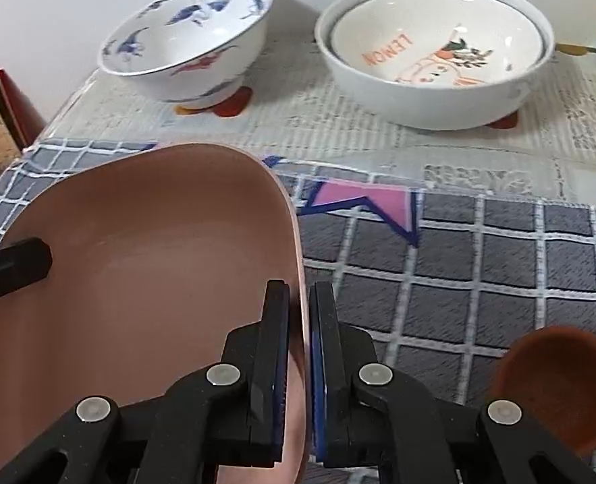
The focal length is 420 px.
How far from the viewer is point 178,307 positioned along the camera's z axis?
0.486 ft

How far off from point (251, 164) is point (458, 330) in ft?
0.52

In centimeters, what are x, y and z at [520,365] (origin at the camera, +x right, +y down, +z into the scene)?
(11.0, 6.5, 18.2)

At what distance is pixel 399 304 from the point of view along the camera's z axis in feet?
0.78

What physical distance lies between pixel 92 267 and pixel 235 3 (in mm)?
353

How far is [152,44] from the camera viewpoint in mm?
404

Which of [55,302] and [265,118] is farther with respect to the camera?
[265,118]

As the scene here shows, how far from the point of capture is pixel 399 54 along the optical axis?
35.4cm

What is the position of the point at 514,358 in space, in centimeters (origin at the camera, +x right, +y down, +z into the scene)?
(10.5, 6.0, 18.0)

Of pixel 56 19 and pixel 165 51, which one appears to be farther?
pixel 56 19

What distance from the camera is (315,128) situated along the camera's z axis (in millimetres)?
336

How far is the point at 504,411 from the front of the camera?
67 mm

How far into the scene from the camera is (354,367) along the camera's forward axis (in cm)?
8.6

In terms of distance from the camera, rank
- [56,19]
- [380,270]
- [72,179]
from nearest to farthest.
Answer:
[72,179]
[380,270]
[56,19]

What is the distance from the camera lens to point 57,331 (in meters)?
0.15

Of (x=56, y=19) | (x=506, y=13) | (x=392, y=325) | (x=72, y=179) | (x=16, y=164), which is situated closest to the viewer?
(x=72, y=179)

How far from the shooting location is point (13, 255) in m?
0.14

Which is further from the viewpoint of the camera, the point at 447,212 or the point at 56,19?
the point at 56,19

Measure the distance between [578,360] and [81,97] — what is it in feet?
1.85

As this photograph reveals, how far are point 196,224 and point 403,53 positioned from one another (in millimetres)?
294

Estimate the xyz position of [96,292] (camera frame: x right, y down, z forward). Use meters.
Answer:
(-0.084, 0.023, 0.159)

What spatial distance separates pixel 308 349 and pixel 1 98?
0.81m

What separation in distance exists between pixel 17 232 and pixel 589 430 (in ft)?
0.93
